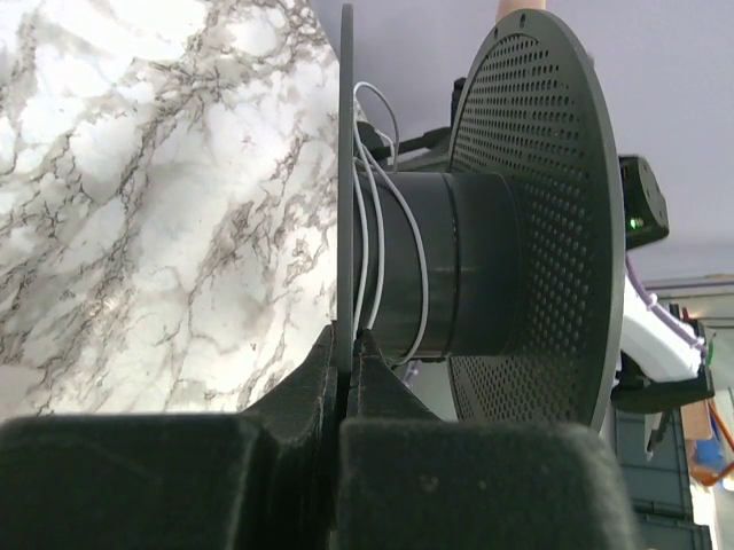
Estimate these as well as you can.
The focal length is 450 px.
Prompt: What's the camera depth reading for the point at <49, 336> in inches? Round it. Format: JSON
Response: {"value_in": 12}

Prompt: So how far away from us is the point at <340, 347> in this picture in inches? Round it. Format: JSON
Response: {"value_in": 4}

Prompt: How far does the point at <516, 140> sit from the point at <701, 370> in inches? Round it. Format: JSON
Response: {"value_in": 20}

